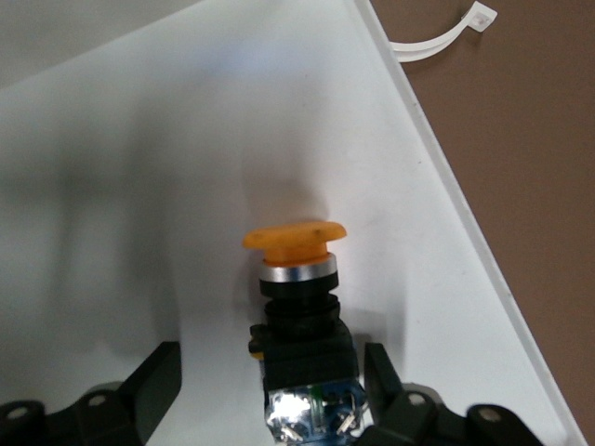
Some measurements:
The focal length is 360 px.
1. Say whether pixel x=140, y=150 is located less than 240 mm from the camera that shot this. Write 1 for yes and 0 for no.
1
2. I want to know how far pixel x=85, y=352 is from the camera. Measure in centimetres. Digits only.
15.4
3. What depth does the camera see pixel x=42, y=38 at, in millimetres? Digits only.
139
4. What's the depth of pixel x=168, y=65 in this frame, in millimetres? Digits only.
153
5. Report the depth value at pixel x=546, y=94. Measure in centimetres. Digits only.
36.0
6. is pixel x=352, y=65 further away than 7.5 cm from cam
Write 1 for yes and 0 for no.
1
